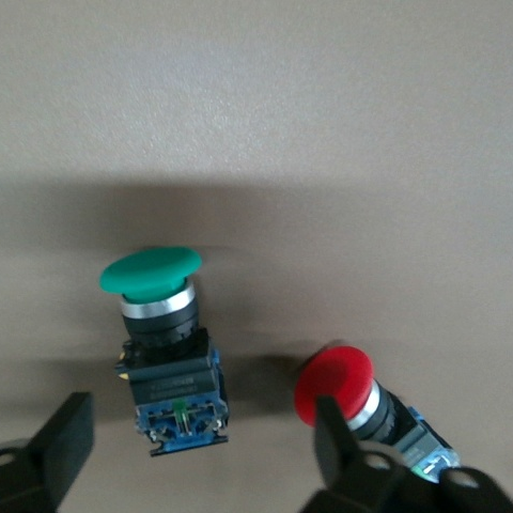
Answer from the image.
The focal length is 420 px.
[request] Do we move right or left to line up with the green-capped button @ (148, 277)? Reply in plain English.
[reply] Relative to the end effector, the green-capped button @ (148, 277) falls on the left.
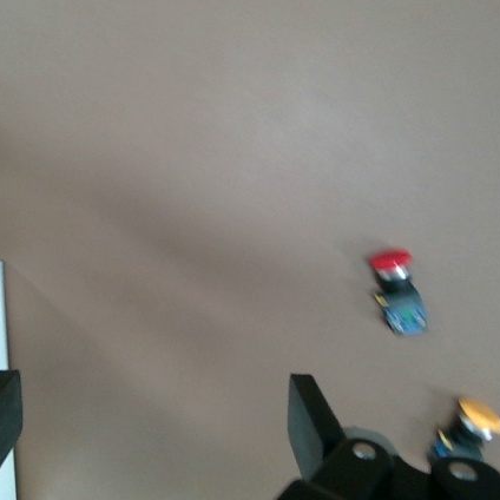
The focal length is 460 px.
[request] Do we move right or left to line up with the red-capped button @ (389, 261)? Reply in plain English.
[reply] Relative to the end effector, the red-capped button @ (389, 261) falls on the right.
